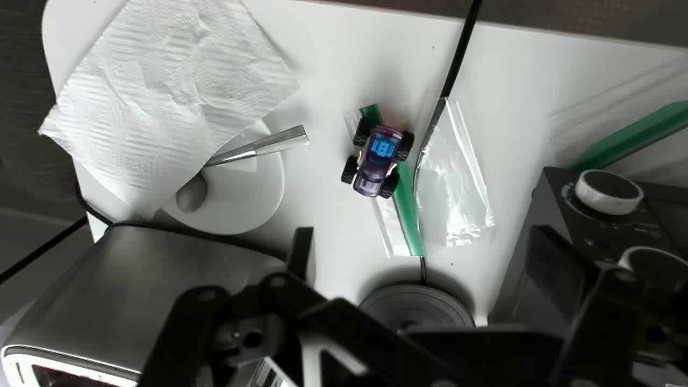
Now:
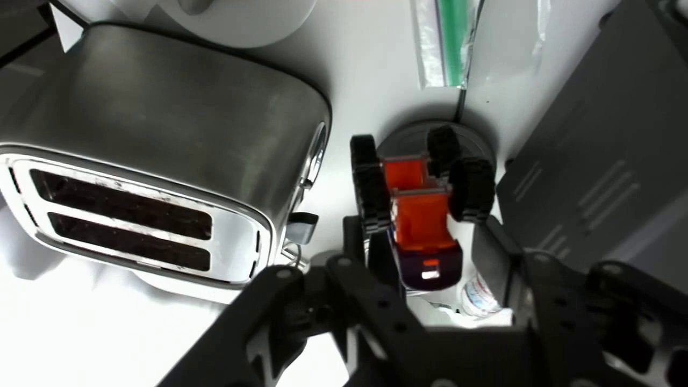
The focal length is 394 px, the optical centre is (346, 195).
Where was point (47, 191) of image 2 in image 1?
[47, 379]
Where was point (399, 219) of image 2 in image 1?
out of view
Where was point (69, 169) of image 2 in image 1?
[62, 364]
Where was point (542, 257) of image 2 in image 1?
on the gripper
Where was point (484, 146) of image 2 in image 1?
[456, 304]
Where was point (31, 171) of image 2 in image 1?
[33, 365]
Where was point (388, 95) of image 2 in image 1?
[359, 263]
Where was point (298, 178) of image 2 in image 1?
hidden
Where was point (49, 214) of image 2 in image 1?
out of view
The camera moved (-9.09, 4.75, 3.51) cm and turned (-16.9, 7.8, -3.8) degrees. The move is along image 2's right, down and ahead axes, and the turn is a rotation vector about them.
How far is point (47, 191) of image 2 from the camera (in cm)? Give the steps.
Match in image 1: (47, 379)
Lens distortion: small
Corrected for the turn = (47, 379) rotated by (16.9, -7.8, 3.8) degrees = (-24, 243)
Shift in x = -24 - 47 = -71 px
Pixels from centre = -24 - 346 = -370 px
Depth = (focal length * move right - pixels from centre * move ahead) / shift = (394 * (-9.09) - (-370) * 3.51) / (-71) = (-3581.46 - (-1298.7)) / (-71) = -2282.76 / (-71) = 32.2 cm
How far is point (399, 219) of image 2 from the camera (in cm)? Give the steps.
Match in image 1: out of view, so can't triangulate
Estimated depth: about 15.6 cm
